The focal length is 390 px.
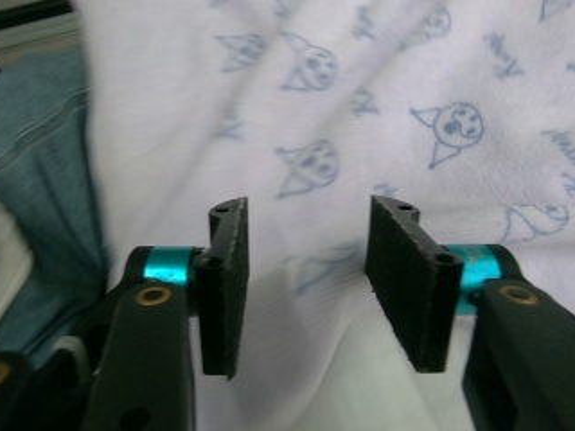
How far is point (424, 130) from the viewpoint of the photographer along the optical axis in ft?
0.595

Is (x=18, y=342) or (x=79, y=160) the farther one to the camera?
(x=79, y=160)

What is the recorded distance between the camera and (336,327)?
128 millimetres

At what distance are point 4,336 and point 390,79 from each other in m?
0.275

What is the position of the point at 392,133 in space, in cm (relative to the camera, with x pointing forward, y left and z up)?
(16.8, -4.5, 3.5)

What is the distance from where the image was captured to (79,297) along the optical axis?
0.292 metres

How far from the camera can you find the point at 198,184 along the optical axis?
0.162m

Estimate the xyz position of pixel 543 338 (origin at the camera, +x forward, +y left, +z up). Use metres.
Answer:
(0.058, -0.037, -0.018)

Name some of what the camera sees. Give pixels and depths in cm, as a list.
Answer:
- printed cloth (428, 108): 18.4 cm

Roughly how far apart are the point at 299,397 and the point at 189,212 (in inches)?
3.19

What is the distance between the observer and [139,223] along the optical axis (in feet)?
0.510

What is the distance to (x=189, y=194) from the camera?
0.160 m

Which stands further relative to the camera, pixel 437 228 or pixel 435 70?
pixel 435 70

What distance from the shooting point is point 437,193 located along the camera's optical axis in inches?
6.07

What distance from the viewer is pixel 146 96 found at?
0.185 metres

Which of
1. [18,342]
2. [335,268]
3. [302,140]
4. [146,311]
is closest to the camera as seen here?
[146,311]

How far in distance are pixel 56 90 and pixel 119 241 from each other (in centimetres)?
22.1

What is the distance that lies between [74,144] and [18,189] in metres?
0.053
